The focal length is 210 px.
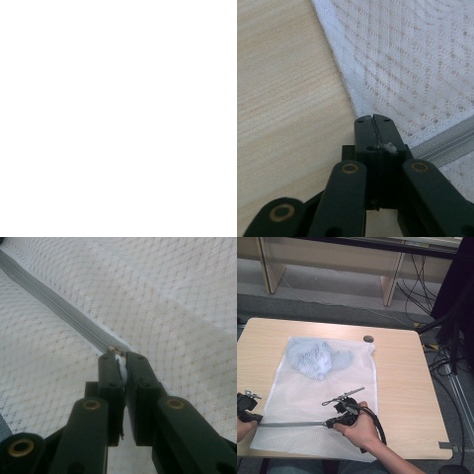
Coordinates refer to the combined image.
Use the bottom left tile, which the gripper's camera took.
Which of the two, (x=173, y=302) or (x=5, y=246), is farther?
(x=5, y=246)

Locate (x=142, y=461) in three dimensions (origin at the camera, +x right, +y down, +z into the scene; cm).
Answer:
(1.4, 6.4, 12.9)

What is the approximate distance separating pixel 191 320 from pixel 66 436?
0.12m

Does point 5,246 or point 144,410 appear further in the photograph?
point 5,246

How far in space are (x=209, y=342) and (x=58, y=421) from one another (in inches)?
4.57

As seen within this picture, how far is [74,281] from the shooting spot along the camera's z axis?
0.18m

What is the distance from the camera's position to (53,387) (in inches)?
6.26

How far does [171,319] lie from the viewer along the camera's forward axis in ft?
0.51

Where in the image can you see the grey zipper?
[55,304]

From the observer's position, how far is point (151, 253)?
171 millimetres

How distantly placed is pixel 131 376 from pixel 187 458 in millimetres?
43

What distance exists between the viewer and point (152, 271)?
0.550ft

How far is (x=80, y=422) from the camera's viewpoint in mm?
63

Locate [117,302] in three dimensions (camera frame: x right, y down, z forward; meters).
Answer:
(-0.001, -0.042, 0.170)

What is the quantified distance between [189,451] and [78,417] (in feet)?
0.10

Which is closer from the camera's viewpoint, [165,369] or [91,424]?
[91,424]

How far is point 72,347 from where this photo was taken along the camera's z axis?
0.541 feet

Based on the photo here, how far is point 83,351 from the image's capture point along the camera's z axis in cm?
16.4
